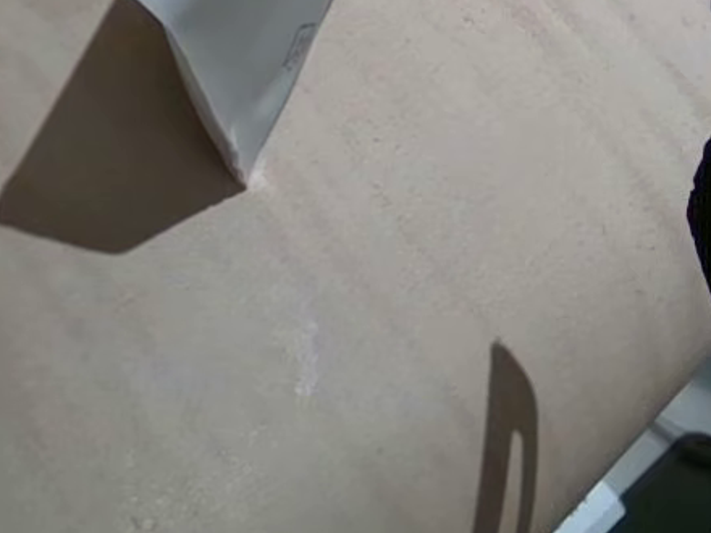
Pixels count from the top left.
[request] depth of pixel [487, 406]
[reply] 18.8 centimetres
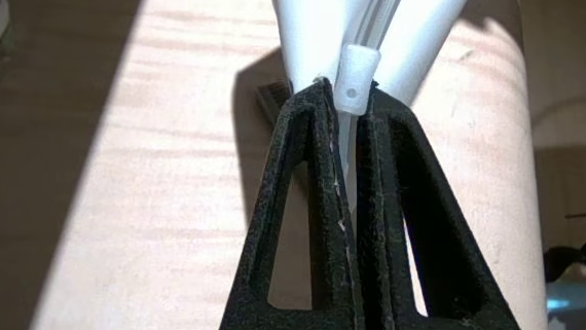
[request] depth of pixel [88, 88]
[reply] 31.5 centimetres
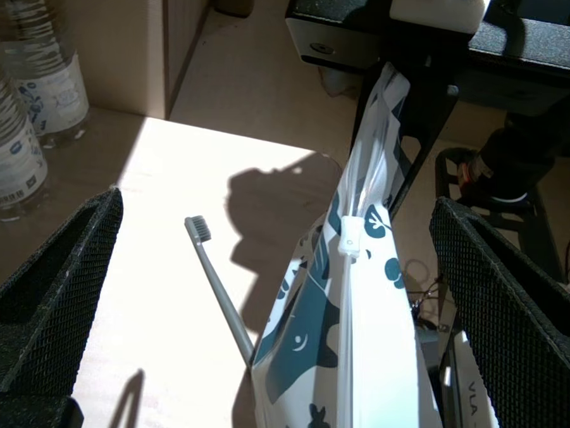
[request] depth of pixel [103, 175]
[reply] 35.2 centimetres
